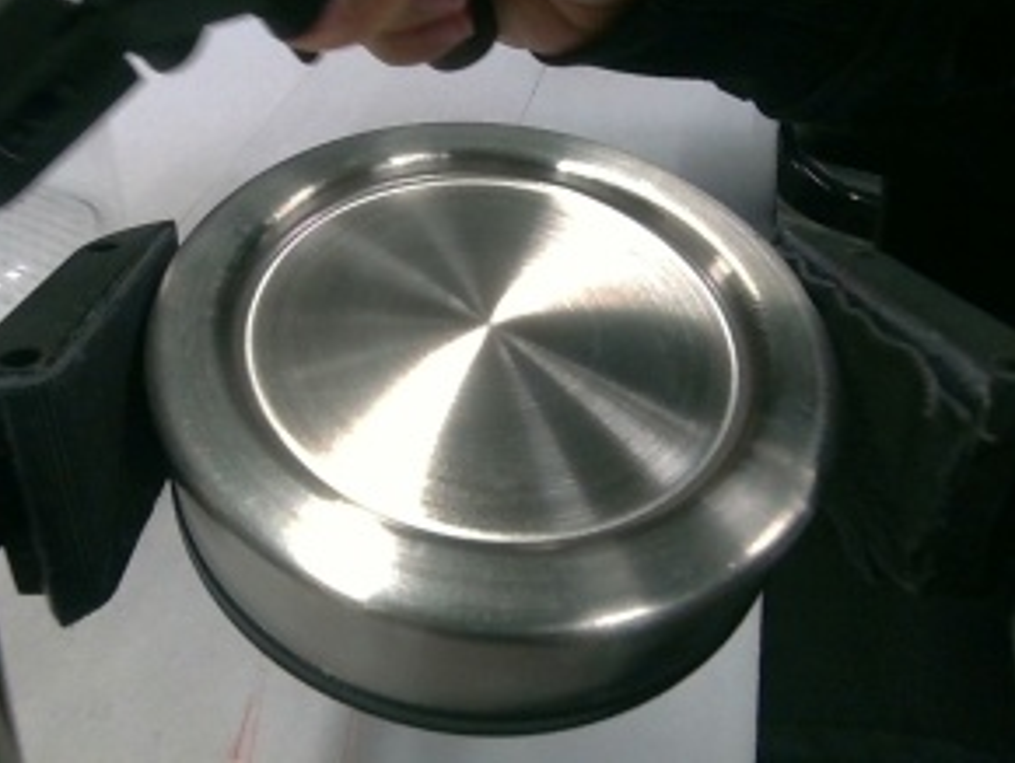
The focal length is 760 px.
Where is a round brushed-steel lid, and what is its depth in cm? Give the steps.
Location: (488, 351)
Endpoints: (162, 425), (827, 425)
Size in the image = 827 - 162 = 665 px
True size ≈ 6.9 cm
Depth = focal length × true size / size in the image = 760 × 6.9 / 665 = 7.9 cm
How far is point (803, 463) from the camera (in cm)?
7.5
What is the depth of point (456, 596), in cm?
6.6
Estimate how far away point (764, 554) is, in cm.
7.0
